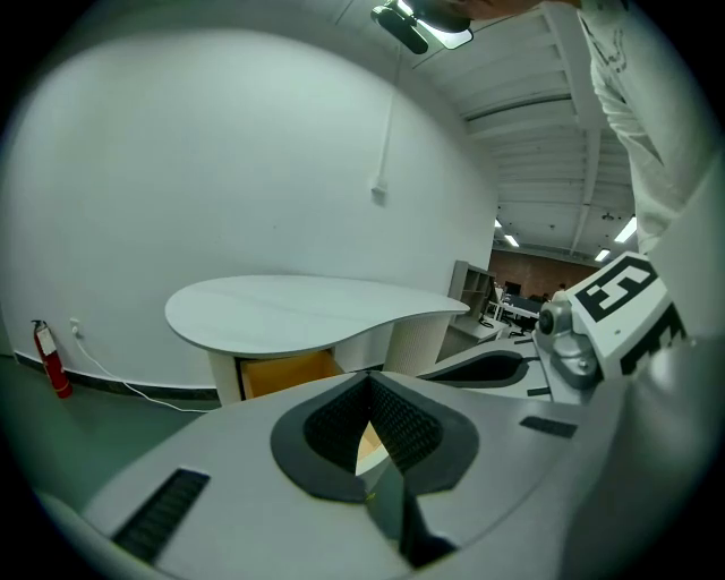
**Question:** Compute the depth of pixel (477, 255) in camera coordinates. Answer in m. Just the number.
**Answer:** 1.709

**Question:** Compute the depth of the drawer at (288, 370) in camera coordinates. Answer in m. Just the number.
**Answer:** 0.405

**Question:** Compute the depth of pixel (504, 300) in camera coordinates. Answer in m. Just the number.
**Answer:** 3.217

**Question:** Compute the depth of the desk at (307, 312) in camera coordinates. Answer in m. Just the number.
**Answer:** 0.394

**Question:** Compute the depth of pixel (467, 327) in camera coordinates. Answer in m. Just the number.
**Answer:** 1.445

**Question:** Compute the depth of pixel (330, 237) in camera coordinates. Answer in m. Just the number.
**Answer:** 0.851

